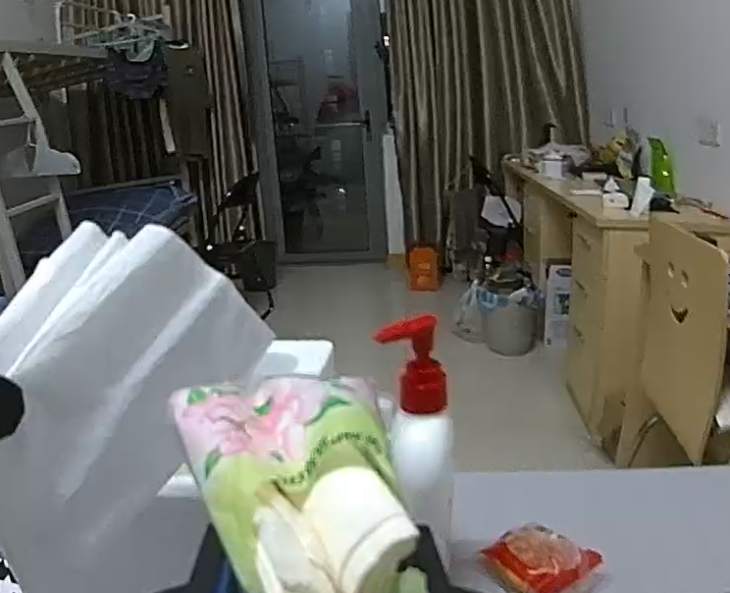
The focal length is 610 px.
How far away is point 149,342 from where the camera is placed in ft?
0.64

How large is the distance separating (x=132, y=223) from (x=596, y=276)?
2.45 metres

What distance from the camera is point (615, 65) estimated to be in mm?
2847

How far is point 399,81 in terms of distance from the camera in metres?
3.56

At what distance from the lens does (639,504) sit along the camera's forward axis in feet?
1.49

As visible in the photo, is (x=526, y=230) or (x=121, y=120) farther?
(x=121, y=120)

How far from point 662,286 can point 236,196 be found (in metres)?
2.10

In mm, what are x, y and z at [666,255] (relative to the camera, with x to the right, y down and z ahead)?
(618, -101, 1128)

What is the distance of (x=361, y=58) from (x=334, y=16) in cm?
34.2

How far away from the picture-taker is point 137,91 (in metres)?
2.74

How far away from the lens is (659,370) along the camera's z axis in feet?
3.96

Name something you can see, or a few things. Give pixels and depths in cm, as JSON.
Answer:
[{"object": "small red snack packet", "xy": [542, 556], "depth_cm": 37.6}, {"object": "grey table", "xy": [708, 513], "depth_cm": 43.1}]

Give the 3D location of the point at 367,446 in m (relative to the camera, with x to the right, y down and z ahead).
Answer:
(0.001, 0.029, 0.113)

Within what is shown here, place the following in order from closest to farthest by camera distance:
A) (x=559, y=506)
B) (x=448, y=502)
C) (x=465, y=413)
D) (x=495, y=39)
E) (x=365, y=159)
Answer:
(x=448, y=502)
(x=559, y=506)
(x=465, y=413)
(x=495, y=39)
(x=365, y=159)

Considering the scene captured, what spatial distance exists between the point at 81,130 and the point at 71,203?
65.2cm

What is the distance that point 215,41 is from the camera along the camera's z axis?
11.534 feet

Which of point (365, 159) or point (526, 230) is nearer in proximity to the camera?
point (526, 230)

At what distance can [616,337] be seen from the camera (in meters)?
1.75
